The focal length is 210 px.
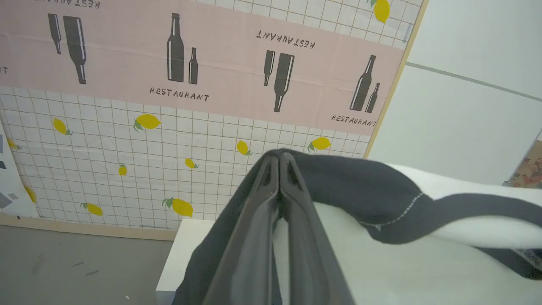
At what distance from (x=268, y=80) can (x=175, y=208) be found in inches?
24.43

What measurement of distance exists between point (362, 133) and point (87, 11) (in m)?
0.916

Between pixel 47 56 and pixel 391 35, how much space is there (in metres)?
1.015

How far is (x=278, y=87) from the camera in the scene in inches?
26.17

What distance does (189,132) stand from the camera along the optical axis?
27.38 inches

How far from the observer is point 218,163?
0.758 metres

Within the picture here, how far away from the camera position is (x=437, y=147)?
858 millimetres

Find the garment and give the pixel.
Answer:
(364, 187)

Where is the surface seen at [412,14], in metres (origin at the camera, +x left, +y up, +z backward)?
(-0.435, 0.397, -0.612)

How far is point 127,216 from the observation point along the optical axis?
825 mm

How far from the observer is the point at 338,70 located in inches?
26.05

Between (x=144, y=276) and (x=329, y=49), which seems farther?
(x=144, y=276)

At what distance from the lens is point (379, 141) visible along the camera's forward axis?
32.04 inches

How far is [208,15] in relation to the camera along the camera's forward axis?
559mm

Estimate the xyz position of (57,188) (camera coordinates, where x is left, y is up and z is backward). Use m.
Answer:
(0.794, -0.167, -0.737)

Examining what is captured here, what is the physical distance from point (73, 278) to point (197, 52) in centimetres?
90.3

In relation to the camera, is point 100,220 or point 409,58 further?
point 100,220
